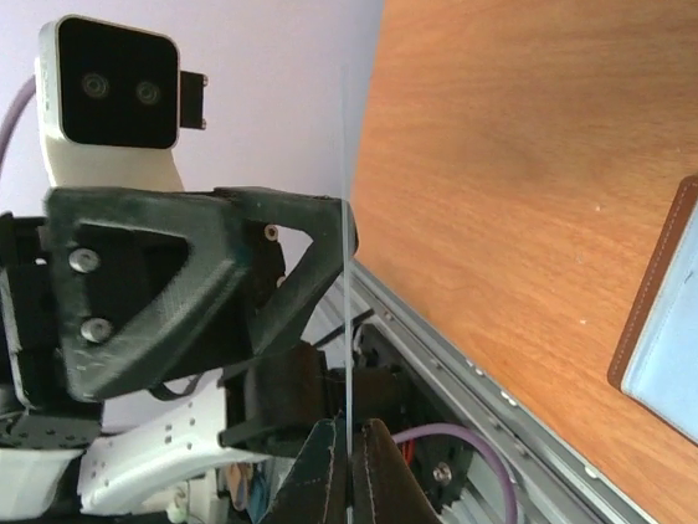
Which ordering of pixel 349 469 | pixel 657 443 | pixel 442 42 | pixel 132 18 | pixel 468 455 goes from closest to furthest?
pixel 349 469, pixel 657 443, pixel 468 455, pixel 442 42, pixel 132 18

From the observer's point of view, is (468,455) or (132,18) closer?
(468,455)

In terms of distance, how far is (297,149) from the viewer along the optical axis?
636mm

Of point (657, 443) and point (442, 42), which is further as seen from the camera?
point (442, 42)

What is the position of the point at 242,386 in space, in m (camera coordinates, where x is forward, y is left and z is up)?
(0.365, 0.080, -0.094)

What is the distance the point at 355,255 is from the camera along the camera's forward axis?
568 mm

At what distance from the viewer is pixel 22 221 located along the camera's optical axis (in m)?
0.159

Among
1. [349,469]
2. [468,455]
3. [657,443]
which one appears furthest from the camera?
[468,455]

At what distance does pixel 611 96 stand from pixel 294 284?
0.674ft

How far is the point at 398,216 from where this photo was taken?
1.553 feet

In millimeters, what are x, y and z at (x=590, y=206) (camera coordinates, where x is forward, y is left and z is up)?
(262, -129, 30)

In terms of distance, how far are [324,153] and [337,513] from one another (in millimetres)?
612

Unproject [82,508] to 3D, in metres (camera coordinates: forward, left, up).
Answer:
(0.429, 0.240, -0.222)

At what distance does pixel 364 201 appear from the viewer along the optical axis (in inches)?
21.84

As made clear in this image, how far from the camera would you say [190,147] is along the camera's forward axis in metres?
0.596

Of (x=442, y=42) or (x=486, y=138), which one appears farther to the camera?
(x=442, y=42)

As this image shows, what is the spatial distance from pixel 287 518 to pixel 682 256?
0.683 ft

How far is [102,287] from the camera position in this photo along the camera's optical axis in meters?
0.143

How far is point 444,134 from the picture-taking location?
40.6 cm

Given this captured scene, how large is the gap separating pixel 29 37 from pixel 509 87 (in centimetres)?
49.0

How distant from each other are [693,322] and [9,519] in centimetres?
50.4

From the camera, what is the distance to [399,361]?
1.410 feet

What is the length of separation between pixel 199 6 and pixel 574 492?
1.911 ft
